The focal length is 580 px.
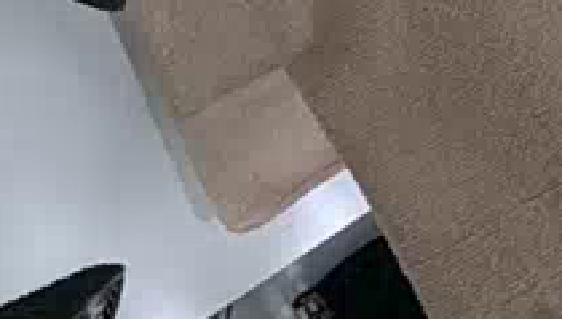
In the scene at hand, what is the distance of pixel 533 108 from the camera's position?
224 millimetres

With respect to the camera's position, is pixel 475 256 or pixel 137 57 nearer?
pixel 475 256

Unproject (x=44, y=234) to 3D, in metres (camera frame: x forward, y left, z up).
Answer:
(0.388, 0.148, -0.047)

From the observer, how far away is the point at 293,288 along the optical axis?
454.8 cm

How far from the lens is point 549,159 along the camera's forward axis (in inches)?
8.93

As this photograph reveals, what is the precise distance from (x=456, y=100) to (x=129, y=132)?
0.650ft

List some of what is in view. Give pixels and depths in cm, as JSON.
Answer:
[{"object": "raised towel", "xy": [501, 87], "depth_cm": 22.7}]

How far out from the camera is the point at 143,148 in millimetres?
371

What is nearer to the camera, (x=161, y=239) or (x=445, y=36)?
(x=445, y=36)

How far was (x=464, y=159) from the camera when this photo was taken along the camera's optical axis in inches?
9.40

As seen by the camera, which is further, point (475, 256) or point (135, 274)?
point (135, 274)

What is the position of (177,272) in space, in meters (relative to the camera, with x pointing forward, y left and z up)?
(0.570, 0.096, -0.106)

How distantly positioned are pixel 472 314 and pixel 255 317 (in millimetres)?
4484

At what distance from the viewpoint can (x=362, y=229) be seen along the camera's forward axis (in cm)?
448.0

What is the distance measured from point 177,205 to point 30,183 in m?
0.14

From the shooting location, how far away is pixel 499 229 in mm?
237

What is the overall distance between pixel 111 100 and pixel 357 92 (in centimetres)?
13.9

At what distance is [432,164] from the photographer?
0.24m
